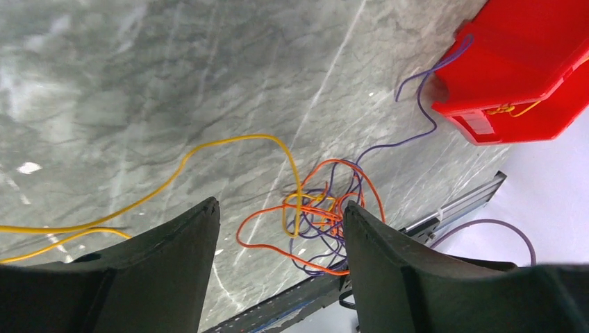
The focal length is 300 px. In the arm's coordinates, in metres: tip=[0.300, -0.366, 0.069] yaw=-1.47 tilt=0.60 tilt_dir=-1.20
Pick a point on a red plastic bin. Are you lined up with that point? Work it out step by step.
Red plastic bin: pixel (520, 67)
Spot straight below the gripper: (235, 146)
Gap right in the image ≈ 0.177 m
Gap up in the image ≈ 0.034 m
Image right, in the arm's axes = (cos(yaw), sin(yaw)) = (cos(-1.47), sin(-1.47)) = (0.101, -0.995)
Image up, in the arm's axes = (-sin(yaw), cos(yaw)) = (0.995, 0.101)
Move = gap right × image right + gap up × image up = 0.177 × (0.101, -0.995) + 0.034 × (0.995, 0.101) = (0.052, -0.173) m
Goal = tip + move = (0.300, -0.366) + (0.052, -0.173) = (0.352, -0.539) m
Distance to move = √(0.052² + (-0.173)²) = 0.181 m
Lined up (within 0.02 m)? 0.181 ≥ 0.02, so no
